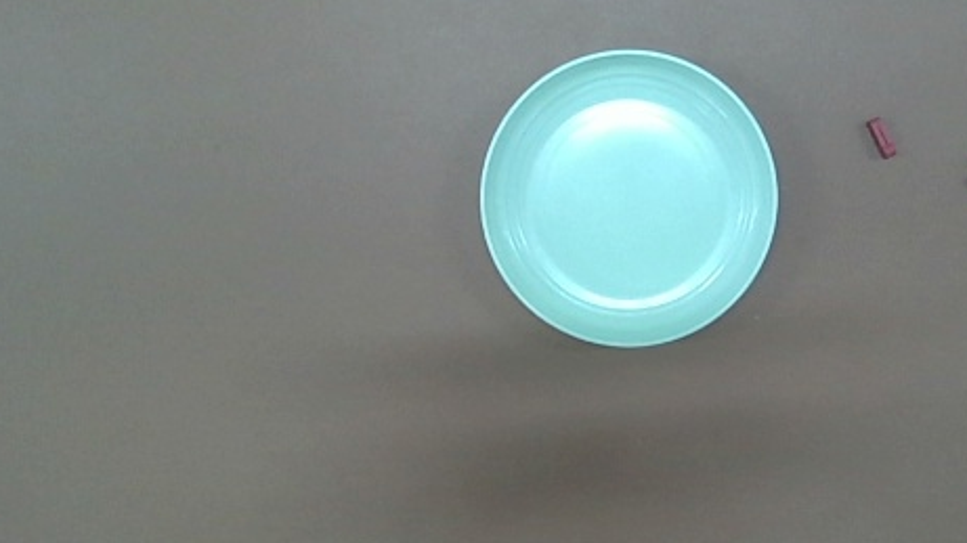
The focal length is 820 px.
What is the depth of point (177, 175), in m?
0.562
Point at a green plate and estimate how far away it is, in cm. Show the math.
Pixel: (628, 172)
Edges: (481, 198), (777, 198)
Span in pixels = 777 - 481 = 296 px
Physical span: about 19.6 cm
Depth = focal length * physical span / span in pixels = 820 * 19.6 / 296 = 54.3 cm
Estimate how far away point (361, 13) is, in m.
0.544
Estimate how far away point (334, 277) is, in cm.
57.4
